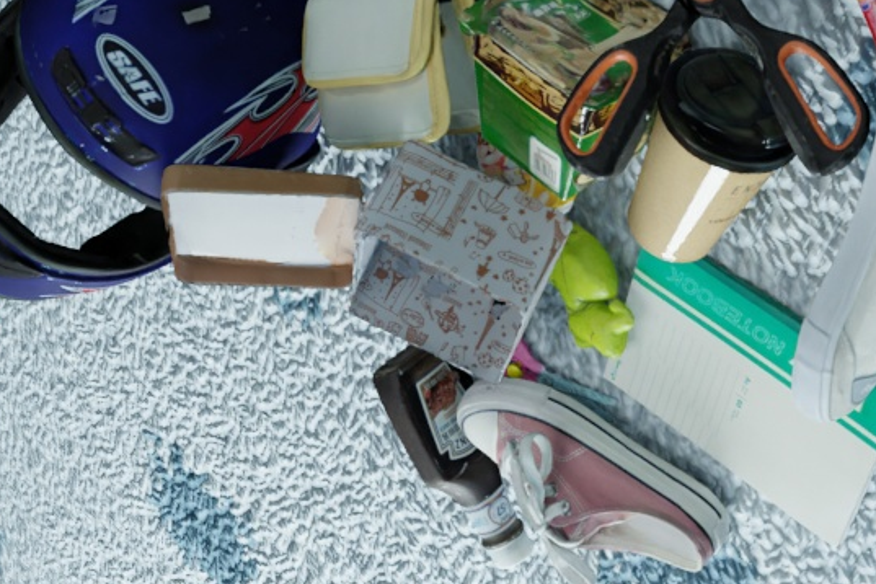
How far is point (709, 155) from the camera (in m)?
0.877
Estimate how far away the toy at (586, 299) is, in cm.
107.3
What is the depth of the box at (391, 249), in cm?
103.8
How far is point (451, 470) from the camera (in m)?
1.196
